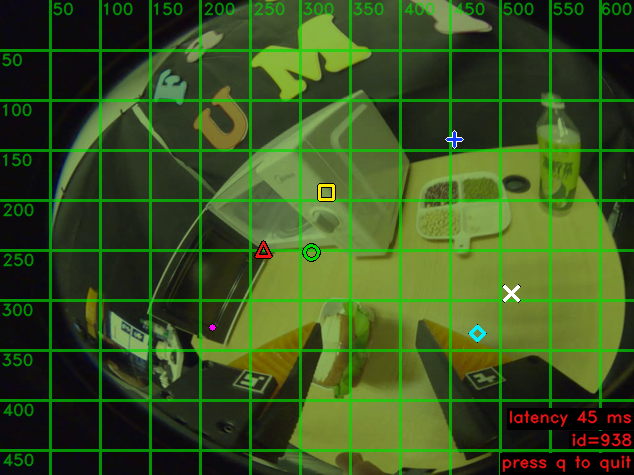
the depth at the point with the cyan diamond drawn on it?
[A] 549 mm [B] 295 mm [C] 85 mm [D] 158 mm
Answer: [D]
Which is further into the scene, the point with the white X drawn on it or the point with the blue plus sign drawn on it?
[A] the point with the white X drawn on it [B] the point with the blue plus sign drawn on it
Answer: [B]
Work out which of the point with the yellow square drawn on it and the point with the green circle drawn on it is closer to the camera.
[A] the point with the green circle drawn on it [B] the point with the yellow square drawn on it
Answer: [B]
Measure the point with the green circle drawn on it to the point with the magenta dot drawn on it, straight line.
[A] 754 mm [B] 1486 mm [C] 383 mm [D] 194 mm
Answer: [C]
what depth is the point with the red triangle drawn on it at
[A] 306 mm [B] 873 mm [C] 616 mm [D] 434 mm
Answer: [C]
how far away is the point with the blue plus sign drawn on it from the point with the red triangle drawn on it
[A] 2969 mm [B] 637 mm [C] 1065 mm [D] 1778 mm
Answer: [B]
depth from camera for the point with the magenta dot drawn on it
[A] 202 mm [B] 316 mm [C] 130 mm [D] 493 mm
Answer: [D]
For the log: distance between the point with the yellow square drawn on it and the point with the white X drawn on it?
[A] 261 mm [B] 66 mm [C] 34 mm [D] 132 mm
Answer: [A]
